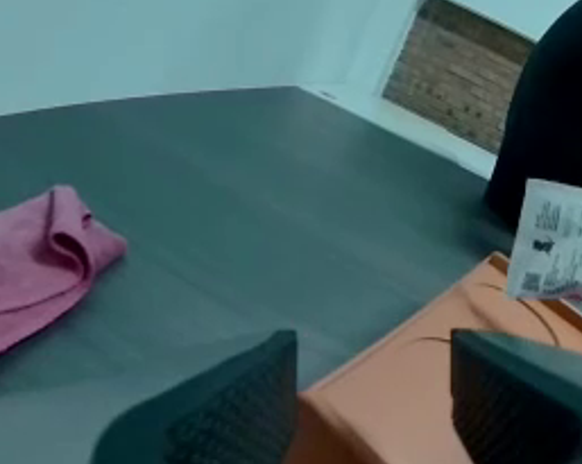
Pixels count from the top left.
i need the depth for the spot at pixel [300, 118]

Close to 0.722 m.

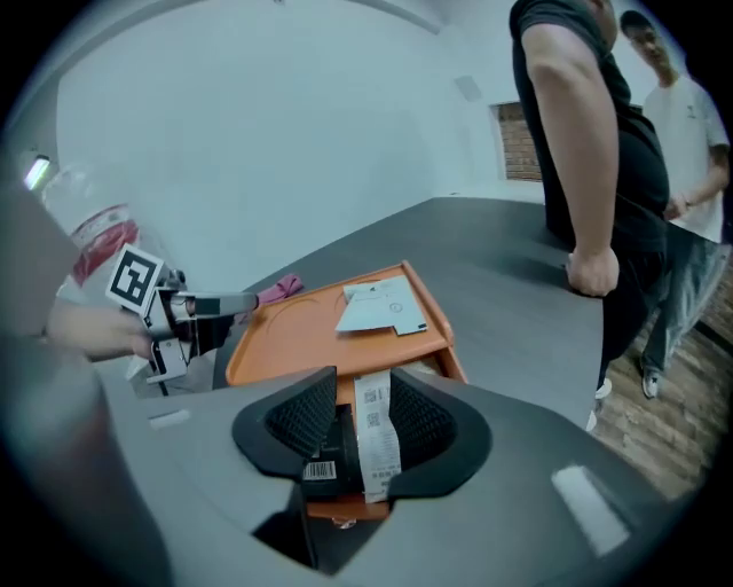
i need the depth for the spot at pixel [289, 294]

Close to 0.414 m.

